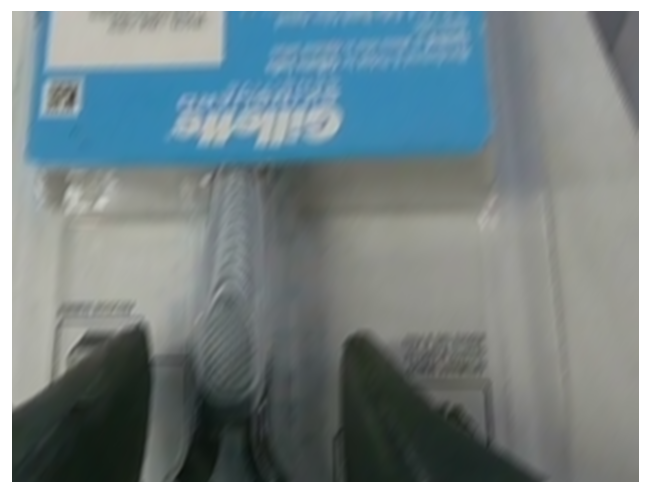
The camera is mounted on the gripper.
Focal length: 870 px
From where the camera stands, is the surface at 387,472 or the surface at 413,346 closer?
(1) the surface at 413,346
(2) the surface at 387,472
(2)
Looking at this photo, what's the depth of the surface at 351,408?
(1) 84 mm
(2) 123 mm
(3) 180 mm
(2)
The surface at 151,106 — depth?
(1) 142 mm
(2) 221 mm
(1)
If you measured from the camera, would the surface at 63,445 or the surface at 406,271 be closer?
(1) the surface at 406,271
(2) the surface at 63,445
(2)
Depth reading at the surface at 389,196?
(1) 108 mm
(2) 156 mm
(2)
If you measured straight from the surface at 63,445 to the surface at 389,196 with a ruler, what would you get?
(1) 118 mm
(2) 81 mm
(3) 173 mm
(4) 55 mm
(2)
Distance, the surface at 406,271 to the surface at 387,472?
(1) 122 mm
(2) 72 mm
(2)
